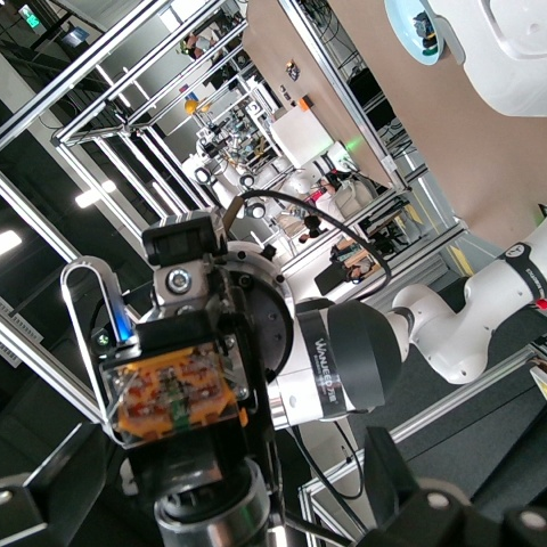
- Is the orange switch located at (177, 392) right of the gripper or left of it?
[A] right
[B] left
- [B] left
